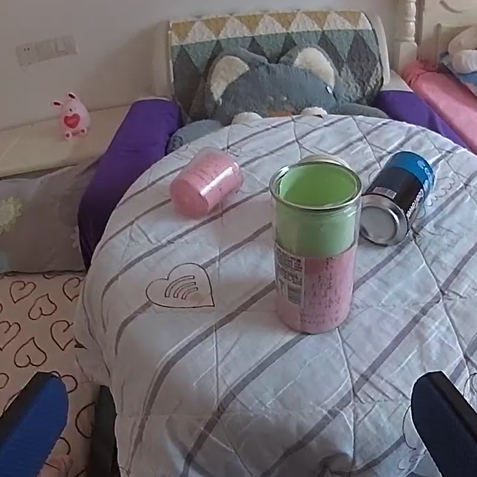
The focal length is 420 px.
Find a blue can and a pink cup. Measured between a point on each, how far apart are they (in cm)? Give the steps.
Blue can: at (398, 193), depth ≈ 39.8 cm
Pink cup: at (210, 178), depth ≈ 46.5 cm
Difference across the image ≈ 19.5 cm
Depth difference = 46.5 - 39.8 = 6.7 cm
Straight-line distance = √(difference across the image² + depth difference²) = √(19.5² + 6.7²) = 20.6 cm
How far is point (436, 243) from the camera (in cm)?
41.7
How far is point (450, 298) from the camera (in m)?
0.357
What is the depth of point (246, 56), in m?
1.102
